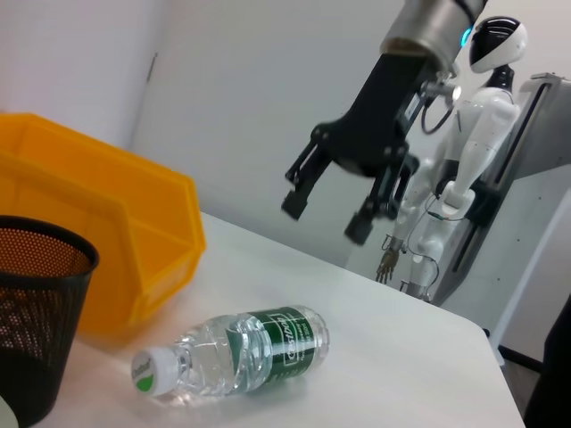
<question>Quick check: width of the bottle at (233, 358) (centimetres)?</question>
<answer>Roughly 6.0cm.</answer>
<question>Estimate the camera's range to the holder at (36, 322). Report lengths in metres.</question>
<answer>Roughly 0.304m.</answer>
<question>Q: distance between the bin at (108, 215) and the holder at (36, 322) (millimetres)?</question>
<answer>Roughly 111mm.</answer>
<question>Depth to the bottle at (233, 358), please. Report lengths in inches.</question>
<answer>Roughly 15.5in.</answer>
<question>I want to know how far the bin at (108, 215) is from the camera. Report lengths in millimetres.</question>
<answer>Roughly 398mm.</answer>
